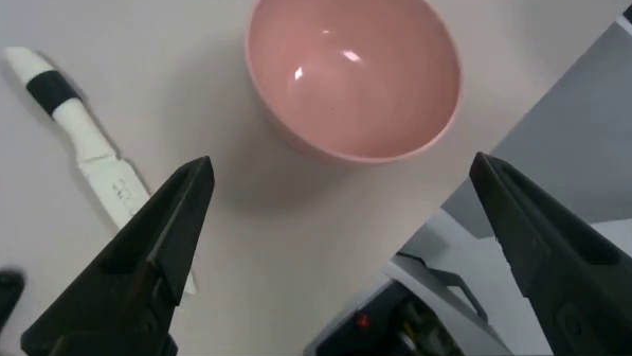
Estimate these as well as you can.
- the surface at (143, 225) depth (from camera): 9.1 centimeters.
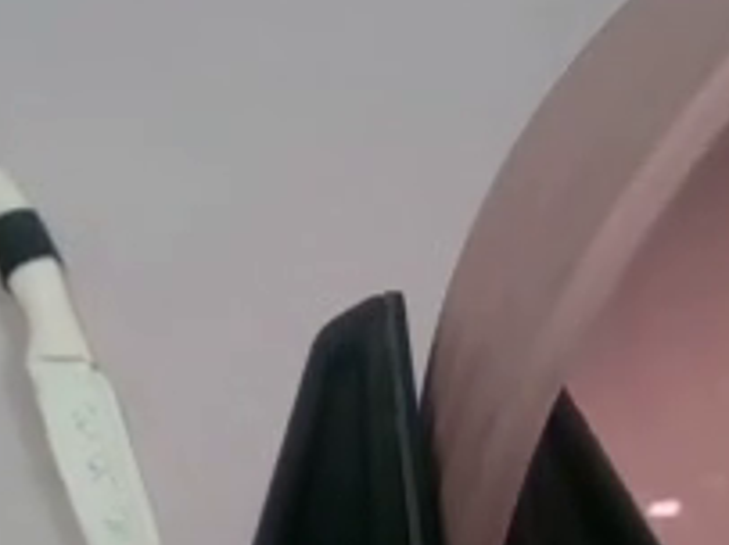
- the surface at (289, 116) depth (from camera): 55.5 centimeters.
